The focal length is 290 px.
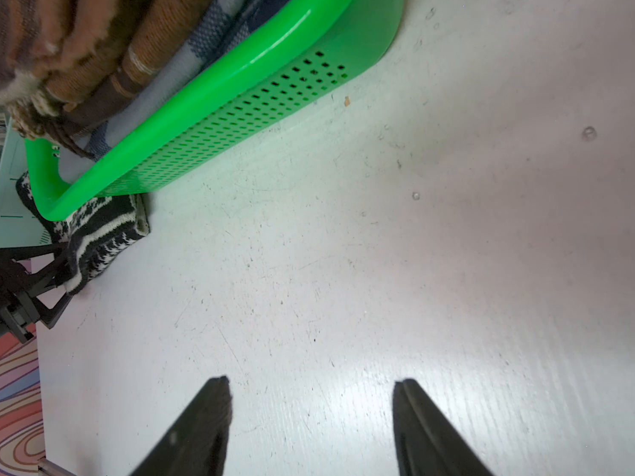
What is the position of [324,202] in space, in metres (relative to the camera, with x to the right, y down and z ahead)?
(0.005, -0.024, 0.207)

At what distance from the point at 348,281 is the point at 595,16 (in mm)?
174

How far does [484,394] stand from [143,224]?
0.351m

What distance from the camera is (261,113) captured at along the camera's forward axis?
0.195 metres

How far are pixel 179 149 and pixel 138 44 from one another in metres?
0.078

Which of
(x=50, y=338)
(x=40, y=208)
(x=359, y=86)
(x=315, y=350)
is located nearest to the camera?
(x=359, y=86)

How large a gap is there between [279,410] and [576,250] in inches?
8.57

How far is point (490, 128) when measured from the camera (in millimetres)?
150

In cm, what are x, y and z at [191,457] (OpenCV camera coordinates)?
(-2.8, 4.6, 6.6)

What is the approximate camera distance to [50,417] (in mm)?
538

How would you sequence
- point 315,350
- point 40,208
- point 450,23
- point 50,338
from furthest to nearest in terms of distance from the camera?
point 50,338, point 40,208, point 315,350, point 450,23

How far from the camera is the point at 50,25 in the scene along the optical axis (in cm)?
13.7

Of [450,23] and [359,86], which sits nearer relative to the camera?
[450,23]

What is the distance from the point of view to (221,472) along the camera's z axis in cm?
8.8

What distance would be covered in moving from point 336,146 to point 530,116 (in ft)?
0.364

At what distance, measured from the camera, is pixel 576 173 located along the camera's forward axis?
0.131 m

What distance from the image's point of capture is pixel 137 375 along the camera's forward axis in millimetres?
356

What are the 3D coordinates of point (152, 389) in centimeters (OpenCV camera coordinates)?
(-19.2, 16.4, 33.8)

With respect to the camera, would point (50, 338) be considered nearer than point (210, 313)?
No

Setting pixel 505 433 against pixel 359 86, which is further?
pixel 359 86

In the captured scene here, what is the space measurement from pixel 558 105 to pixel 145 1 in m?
0.200

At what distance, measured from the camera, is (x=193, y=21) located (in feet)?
0.421

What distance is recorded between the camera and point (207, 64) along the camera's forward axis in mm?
145
